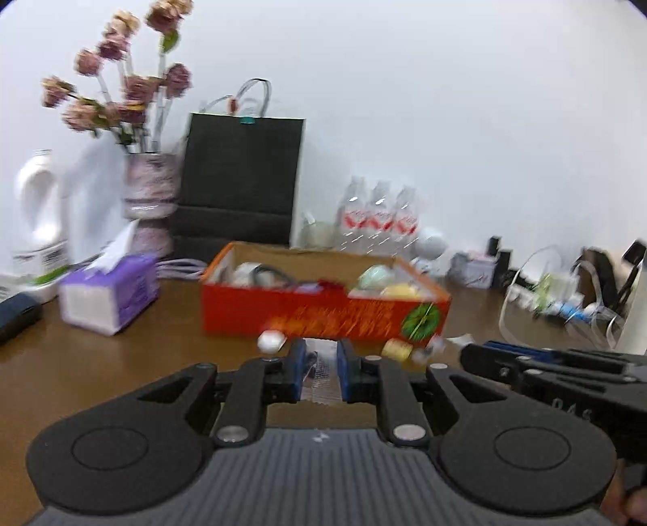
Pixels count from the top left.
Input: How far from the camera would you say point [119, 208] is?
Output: Around 66 cm
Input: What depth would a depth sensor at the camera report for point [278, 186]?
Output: Around 58 cm
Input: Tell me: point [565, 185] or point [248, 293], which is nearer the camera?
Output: Point [248, 293]
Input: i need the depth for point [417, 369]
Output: Around 34 cm
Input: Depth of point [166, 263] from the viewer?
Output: Around 55 cm
